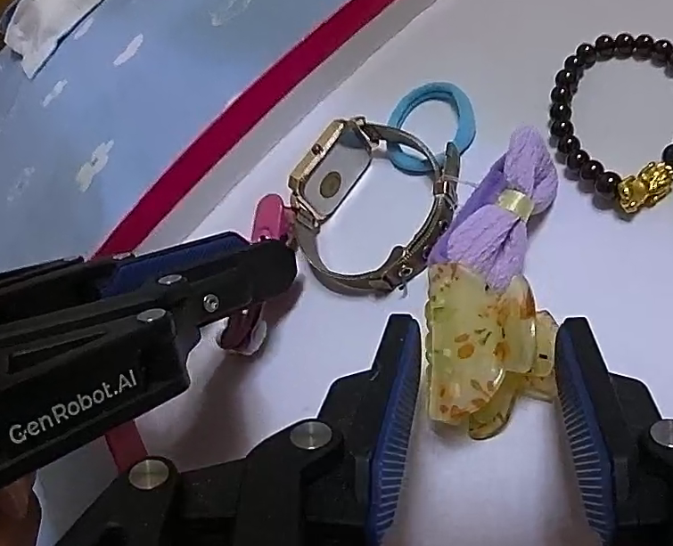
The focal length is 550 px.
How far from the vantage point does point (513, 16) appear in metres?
0.205

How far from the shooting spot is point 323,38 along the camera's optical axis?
22.9 centimetres

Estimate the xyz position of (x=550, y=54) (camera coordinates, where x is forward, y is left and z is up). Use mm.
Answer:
(184, -79, 83)

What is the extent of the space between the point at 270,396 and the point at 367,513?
114 mm

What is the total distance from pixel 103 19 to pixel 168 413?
0.563 metres

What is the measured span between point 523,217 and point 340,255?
0.231 ft

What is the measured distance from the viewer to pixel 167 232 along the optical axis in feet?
0.799

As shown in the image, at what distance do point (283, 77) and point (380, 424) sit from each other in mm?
185

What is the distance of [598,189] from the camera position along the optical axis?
146mm

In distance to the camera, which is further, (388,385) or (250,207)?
(250,207)

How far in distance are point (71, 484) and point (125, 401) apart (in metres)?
0.157

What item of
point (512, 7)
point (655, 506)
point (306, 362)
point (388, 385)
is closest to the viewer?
point (655, 506)

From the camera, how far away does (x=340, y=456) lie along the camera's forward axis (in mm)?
80

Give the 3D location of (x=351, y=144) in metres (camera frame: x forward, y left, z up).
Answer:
(0.197, -0.005, 0.047)

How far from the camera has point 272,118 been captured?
238 millimetres

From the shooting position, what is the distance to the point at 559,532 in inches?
4.60

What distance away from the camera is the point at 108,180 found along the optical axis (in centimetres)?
33.2

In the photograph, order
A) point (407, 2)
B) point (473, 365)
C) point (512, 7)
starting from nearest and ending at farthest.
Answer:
point (473, 365), point (512, 7), point (407, 2)

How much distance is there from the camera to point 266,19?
0.329 m

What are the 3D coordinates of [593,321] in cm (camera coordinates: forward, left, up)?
(13.5, -6.8, -1.4)

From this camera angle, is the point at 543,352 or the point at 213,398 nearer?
the point at 543,352

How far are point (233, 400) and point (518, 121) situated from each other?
141mm

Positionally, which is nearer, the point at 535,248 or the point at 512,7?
the point at 535,248
